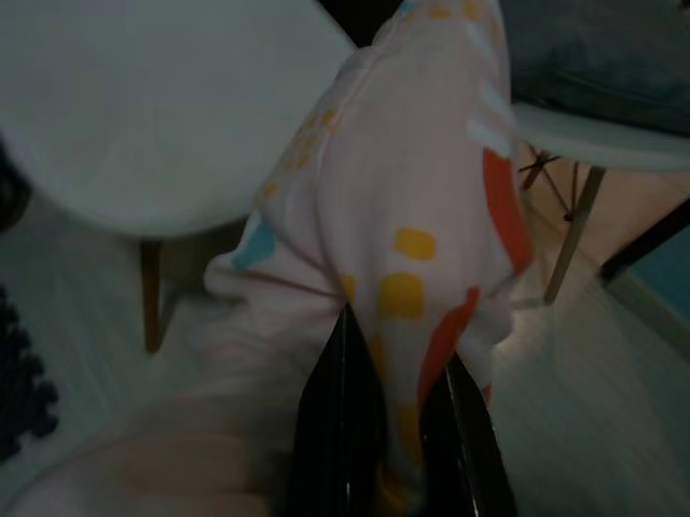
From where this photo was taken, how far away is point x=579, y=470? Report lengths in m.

I'd say 0.816 m.

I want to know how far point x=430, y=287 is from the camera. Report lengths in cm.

The depth is 7.1 cm.

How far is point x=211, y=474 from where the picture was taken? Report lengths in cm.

It's about 8.2 cm away.

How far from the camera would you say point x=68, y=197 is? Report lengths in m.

Somewhere near 0.415 m.

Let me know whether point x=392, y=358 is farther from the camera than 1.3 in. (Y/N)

Y.

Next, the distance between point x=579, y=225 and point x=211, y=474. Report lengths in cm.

About 84.0 cm apart.

